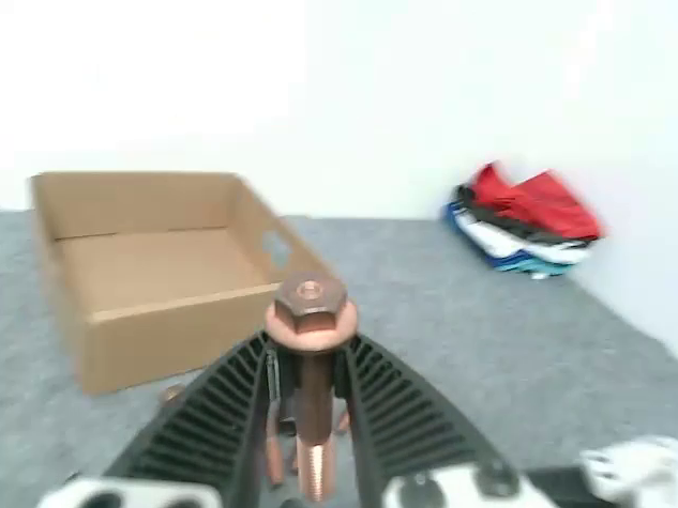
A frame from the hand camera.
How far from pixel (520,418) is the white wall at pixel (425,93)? 393 mm
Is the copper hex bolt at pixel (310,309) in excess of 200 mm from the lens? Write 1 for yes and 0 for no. 0
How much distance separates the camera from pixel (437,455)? 79 mm
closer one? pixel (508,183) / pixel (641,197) pixel (641,197)
